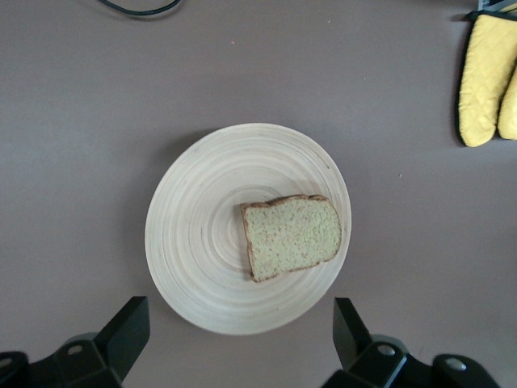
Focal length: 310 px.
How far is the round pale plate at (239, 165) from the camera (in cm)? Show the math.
Real span ≈ 30.1 cm
Opposite edges: (248, 124), (248, 334)
Apparent span = 334 − 124 = 210 px
Depth = focal length × real span ÷ apparent span = 310 × 30.1 ÷ 210 = 44.4 cm
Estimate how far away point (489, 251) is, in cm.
67.0
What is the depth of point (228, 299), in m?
0.46
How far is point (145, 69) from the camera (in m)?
0.39
